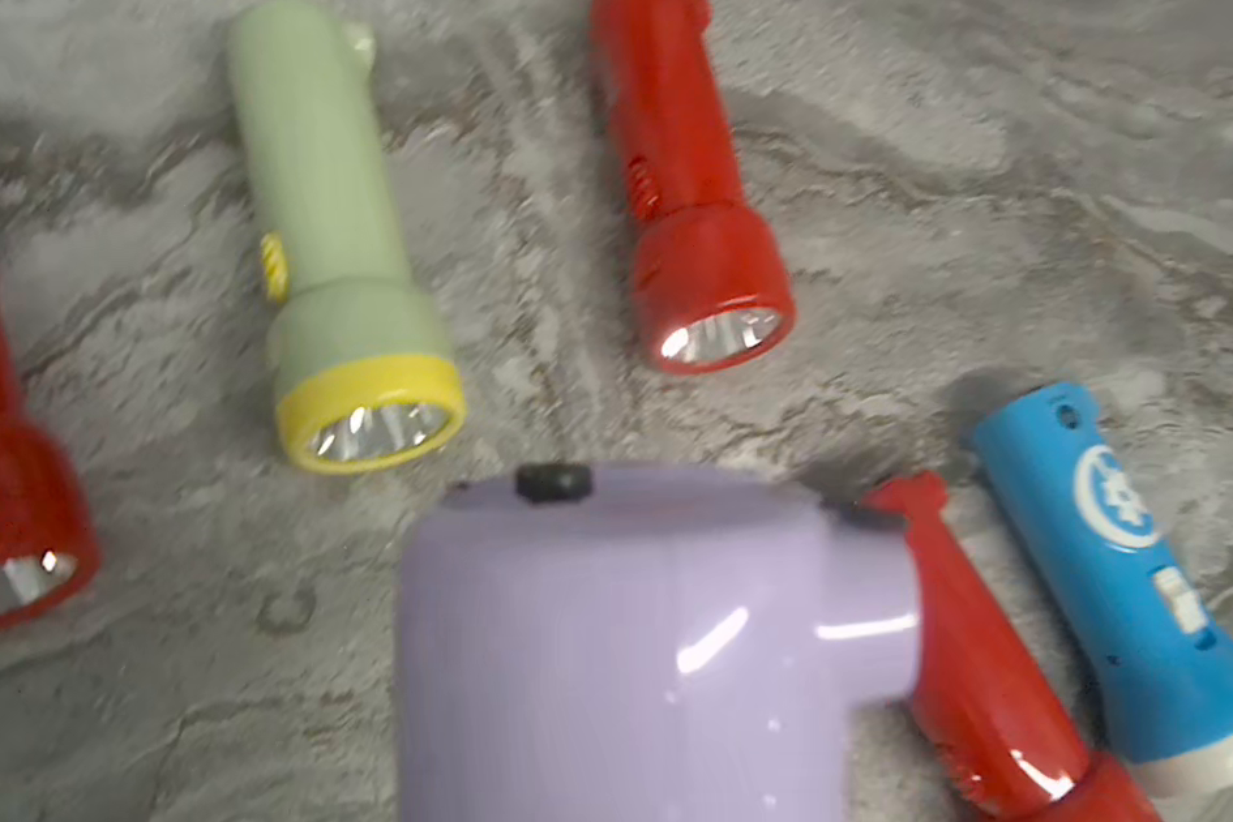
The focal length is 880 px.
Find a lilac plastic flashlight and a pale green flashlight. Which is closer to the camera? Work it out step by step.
Lilac plastic flashlight: at (647, 624), depth ≈ 6.2 cm
Pale green flashlight: at (360, 351), depth ≈ 20.6 cm
Depths: 6.2 < 20.6
Closer to the camera: lilac plastic flashlight
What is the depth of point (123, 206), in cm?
24.3
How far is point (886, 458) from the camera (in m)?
0.288
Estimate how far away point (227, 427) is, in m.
0.233
